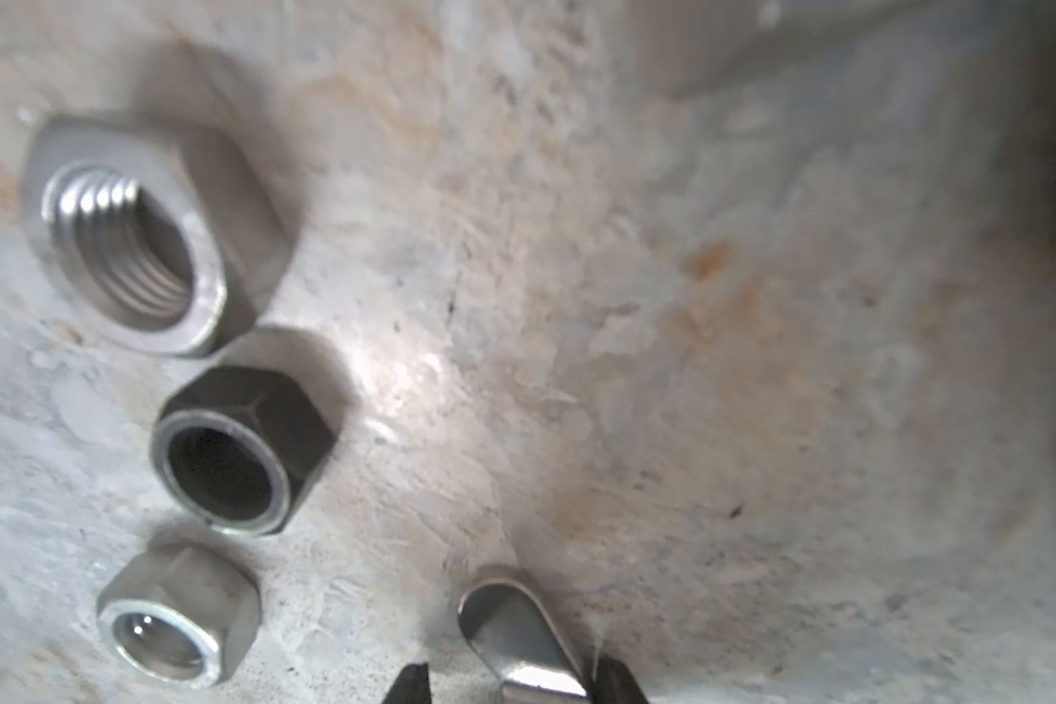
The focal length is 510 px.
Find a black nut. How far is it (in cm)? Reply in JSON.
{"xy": [241, 433], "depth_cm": 6.6}
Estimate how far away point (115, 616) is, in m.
0.089
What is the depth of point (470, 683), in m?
0.102
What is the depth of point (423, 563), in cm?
8.9
